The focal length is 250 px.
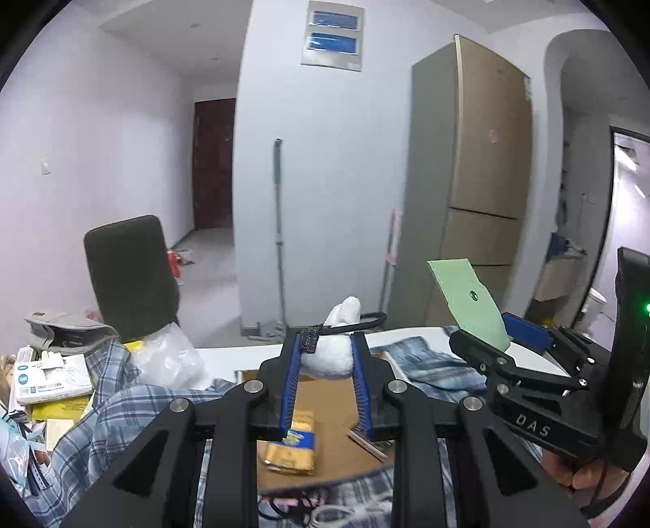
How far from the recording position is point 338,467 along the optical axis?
0.804 feet

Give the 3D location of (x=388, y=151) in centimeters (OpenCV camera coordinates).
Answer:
(35.2, -68.0, 123.4)

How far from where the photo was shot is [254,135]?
1.10 meters

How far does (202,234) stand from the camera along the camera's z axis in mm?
3576

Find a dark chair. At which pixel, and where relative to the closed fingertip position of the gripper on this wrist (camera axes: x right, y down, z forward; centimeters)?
[131, 275], offset (-74.5, -2.9, 61.8)

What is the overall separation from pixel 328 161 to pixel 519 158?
991 mm

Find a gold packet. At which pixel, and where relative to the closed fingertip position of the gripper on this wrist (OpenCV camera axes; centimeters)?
[290,445], offset (-3.9, 16.4, 10.8)

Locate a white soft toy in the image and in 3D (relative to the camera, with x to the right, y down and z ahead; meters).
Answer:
(330, 355), at (0.003, 0.038, 0.112)

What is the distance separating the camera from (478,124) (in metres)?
0.75

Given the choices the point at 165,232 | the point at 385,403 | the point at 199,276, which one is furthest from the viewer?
the point at 165,232

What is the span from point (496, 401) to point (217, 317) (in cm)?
195.9

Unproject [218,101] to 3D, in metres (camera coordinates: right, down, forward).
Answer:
(-1.648, -2.671, 2.920)

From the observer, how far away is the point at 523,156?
2.675 feet

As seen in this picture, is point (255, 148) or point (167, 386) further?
point (255, 148)

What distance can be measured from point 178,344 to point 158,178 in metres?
2.87

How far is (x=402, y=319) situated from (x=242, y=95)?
153.5 cm

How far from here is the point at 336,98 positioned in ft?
3.53

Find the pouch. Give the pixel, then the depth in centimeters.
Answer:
[470, 302], 17.3 centimeters

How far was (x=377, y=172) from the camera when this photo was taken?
1277 mm

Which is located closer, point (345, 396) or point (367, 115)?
point (345, 396)

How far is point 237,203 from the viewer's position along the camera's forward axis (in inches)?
48.46
